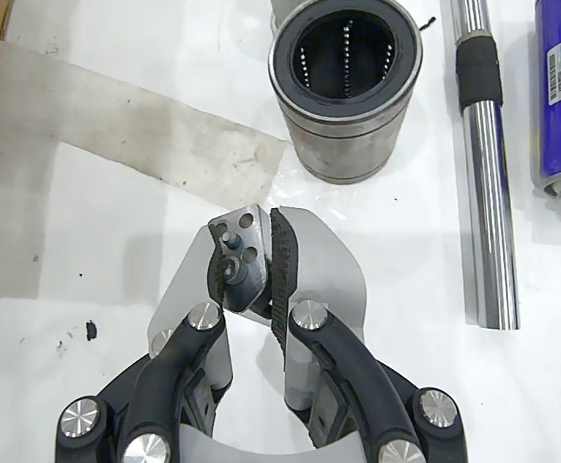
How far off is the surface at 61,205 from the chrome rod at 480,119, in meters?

0.229 meters

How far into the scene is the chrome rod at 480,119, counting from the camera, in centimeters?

Estimated at 15.4 centimeters.

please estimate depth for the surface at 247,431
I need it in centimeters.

The depth is 16.7 centimeters.

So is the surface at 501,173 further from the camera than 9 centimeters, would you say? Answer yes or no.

yes

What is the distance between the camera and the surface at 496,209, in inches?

Estimated at 5.9 inches.

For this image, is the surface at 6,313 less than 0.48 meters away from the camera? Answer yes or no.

yes

